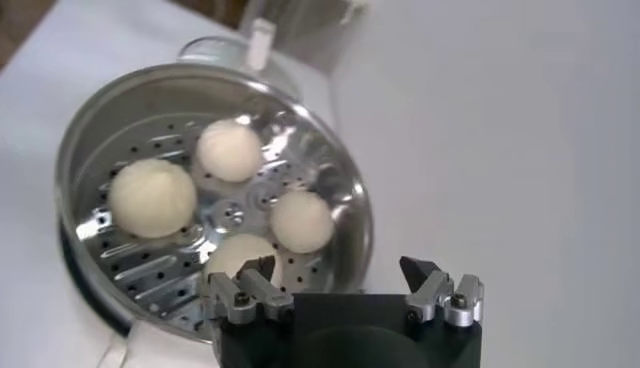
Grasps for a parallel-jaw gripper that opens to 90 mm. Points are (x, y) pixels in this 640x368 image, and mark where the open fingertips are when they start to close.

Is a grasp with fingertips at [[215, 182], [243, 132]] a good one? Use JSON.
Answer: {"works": true}

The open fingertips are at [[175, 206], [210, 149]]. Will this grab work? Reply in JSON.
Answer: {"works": false, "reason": "finger_hits_object"}

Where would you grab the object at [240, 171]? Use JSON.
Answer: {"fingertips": [[191, 142], [264, 170]]}

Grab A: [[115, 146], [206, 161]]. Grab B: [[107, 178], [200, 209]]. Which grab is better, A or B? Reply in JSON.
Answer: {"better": "B", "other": "misses"}

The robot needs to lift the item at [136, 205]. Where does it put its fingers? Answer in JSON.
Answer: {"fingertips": [[100, 196], [200, 203]]}

